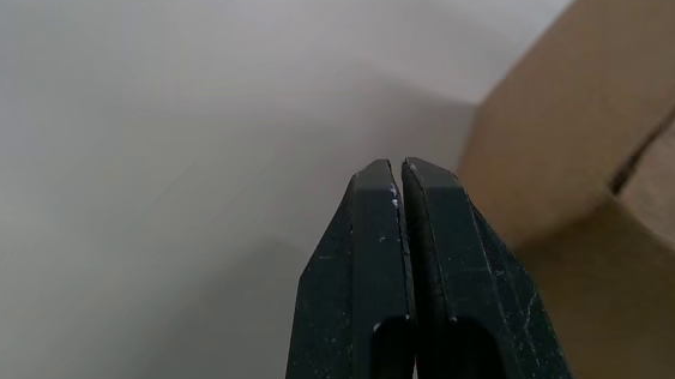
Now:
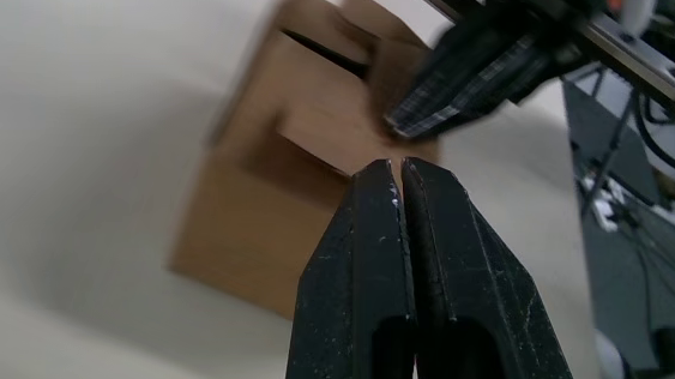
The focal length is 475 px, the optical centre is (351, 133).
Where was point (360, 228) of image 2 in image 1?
on the gripper
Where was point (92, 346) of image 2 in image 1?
out of view
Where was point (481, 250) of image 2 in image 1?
on the gripper
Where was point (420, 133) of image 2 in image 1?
moved
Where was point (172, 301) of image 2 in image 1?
out of view
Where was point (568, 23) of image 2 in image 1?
out of view
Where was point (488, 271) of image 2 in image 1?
on the gripper
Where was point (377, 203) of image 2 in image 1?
on the gripper
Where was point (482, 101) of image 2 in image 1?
moved
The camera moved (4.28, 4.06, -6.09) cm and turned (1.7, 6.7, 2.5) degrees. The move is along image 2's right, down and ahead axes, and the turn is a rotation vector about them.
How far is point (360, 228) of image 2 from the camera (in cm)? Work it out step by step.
Same point in image 1: it moves with the camera, so can't triangulate
Depth by eye ≈ 6.9 cm
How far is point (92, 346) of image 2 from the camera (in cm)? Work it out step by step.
Same point in image 1: out of view, so can't triangulate
Depth by eye ≈ 12.7 cm
